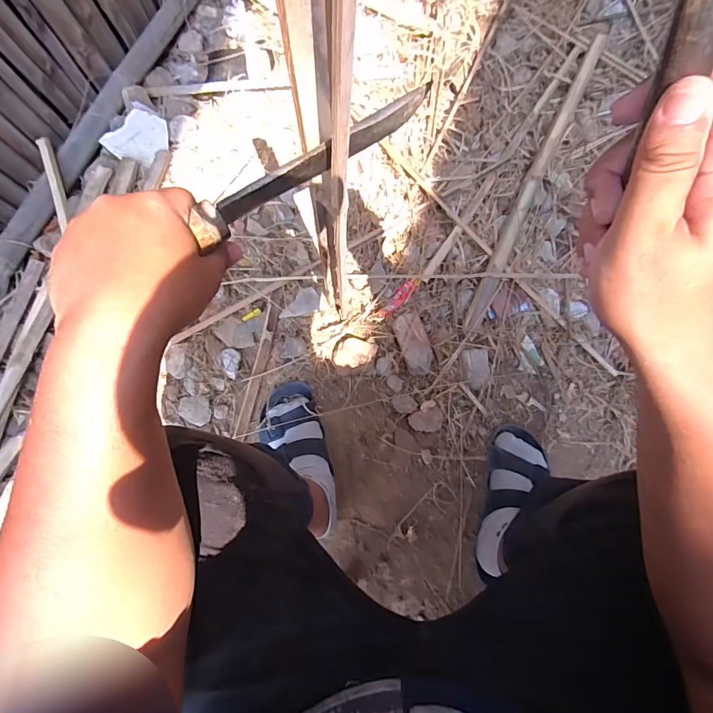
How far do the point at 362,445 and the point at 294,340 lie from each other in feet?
0.783

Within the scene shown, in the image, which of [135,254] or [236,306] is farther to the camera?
[236,306]

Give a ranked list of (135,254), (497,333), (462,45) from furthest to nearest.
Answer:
(462,45) → (497,333) → (135,254)

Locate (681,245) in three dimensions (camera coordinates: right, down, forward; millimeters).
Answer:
(134, -46, 171)

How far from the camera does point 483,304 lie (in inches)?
29.94

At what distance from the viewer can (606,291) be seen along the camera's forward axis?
0.642ft

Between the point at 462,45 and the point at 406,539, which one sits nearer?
the point at 406,539

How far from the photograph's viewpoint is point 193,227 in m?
0.287

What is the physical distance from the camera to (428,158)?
0.855m

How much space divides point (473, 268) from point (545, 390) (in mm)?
275

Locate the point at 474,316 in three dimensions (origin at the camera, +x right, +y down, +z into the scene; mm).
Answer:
(216, -73, 755)

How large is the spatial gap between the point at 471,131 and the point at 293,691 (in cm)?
95.4

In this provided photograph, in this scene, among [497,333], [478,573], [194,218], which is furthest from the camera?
[497,333]

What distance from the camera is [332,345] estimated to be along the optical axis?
80.0cm

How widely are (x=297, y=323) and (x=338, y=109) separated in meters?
0.559

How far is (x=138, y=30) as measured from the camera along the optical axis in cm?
89.5

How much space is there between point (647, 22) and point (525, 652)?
4.211ft

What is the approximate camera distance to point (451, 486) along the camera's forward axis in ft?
2.482

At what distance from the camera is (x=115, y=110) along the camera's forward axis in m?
0.837

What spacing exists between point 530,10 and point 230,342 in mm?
1008

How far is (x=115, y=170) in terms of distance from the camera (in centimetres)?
80.5

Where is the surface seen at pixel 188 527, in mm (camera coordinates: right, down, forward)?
(-115, 117, 282)

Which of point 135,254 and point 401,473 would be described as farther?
point 401,473
